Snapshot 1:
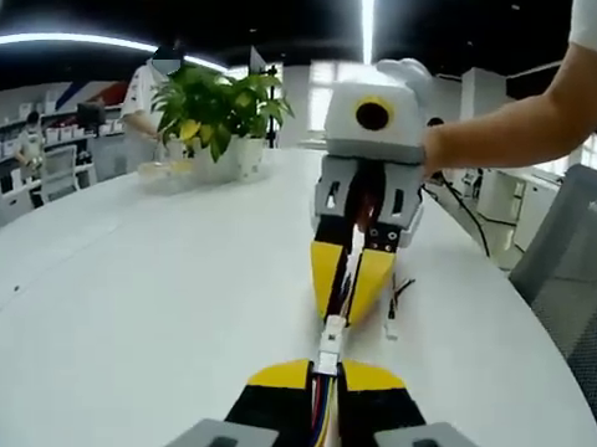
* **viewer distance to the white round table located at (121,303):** 19.4 cm
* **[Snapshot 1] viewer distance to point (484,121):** 23.7 cm
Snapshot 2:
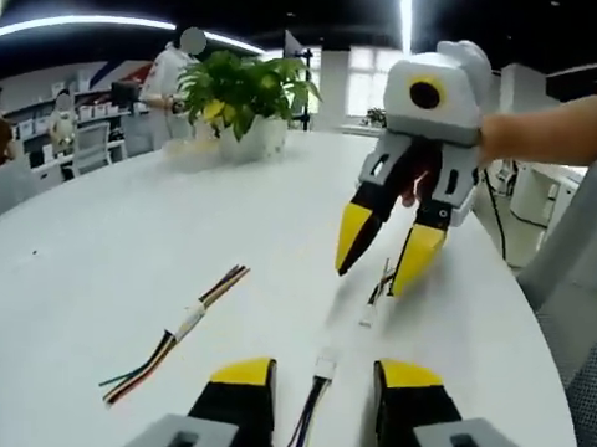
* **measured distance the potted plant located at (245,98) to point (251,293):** 54.2 cm
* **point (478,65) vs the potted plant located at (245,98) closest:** Point (478,65)
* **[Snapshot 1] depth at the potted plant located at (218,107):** 57.3 cm
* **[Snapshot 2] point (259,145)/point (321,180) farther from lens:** Point (259,145)
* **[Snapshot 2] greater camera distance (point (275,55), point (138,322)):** Point (275,55)
